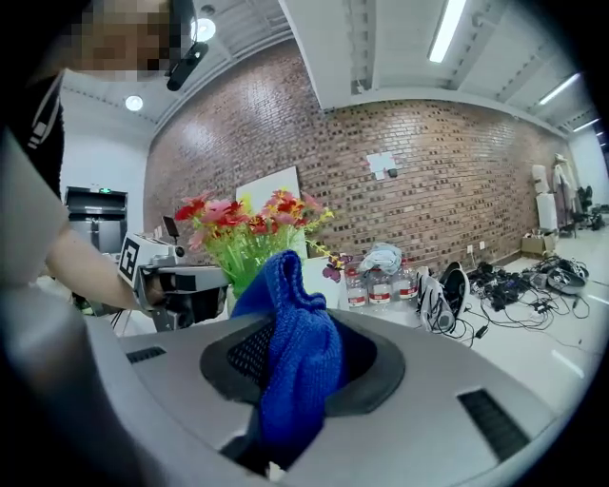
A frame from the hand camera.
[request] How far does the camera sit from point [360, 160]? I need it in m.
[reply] 1.42m
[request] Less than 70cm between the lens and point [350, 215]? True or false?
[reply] false
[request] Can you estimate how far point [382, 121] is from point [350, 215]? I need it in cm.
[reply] 127cm
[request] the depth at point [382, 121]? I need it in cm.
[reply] 131cm
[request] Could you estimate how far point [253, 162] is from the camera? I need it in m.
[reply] 1.77m
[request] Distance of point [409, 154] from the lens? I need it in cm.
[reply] 127cm
